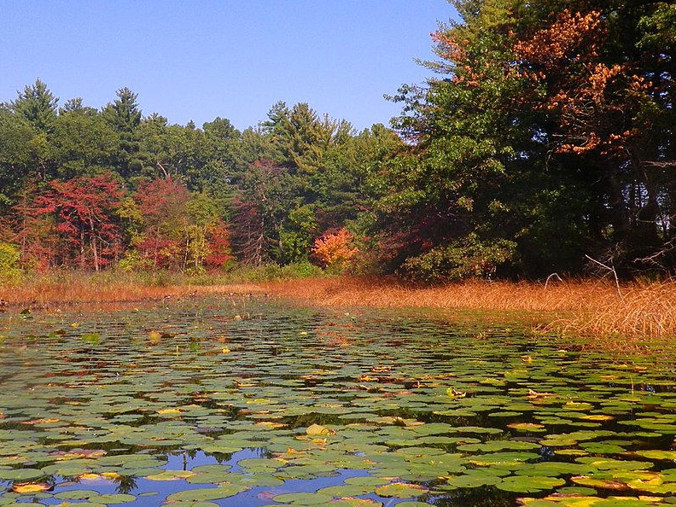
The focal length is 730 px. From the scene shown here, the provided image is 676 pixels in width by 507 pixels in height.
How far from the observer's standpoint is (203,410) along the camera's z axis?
4.87 meters

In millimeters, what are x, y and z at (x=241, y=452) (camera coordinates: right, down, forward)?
(-507, 1034, 3828)

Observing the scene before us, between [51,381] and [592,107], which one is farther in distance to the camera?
[592,107]

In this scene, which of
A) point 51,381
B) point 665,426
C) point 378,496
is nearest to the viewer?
point 378,496

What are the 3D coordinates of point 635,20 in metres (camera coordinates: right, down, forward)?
(6.65, -5.23, 16.32)

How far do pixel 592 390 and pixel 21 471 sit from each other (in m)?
3.98

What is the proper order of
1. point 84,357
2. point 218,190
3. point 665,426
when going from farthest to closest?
point 218,190
point 84,357
point 665,426

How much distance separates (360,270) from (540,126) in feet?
31.8

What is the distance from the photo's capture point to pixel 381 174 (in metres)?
22.6

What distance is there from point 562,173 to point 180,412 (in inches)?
640

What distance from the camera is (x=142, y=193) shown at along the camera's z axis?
142 feet

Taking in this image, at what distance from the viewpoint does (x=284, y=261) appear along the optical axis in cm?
4436

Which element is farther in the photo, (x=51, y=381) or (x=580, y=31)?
(x=580, y=31)

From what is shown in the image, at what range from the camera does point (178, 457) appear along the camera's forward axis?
3732mm

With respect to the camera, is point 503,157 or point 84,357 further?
point 503,157

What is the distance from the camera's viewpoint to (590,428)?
4241 millimetres

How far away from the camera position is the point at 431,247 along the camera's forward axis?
70.8 feet

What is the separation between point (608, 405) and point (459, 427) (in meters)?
1.23

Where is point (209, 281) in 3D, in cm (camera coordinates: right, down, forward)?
(-612, 130, 3448)

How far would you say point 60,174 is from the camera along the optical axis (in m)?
43.0

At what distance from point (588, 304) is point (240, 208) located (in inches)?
1391

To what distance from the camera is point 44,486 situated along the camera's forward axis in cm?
311

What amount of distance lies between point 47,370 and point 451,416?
13.6 ft
